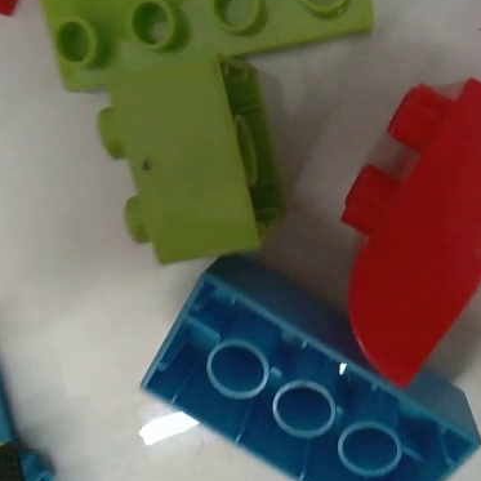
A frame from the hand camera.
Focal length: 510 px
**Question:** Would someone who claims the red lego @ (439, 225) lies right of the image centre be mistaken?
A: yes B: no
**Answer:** B

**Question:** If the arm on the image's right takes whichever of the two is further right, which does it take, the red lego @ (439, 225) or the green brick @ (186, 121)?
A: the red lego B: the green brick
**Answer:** A

